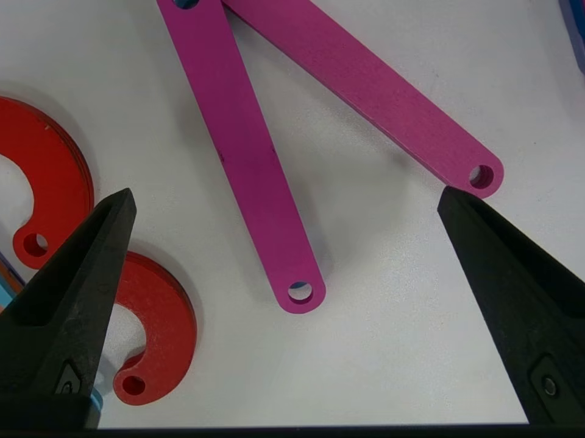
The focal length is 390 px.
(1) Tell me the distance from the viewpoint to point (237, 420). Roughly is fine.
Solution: 7 inches.
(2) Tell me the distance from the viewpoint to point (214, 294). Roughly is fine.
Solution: 6 inches.
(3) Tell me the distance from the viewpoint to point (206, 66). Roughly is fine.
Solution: 5 inches.
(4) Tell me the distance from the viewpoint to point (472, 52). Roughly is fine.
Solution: 6 inches.
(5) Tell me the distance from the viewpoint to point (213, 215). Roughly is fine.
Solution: 6 inches.
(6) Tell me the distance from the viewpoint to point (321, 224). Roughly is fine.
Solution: 6 inches.
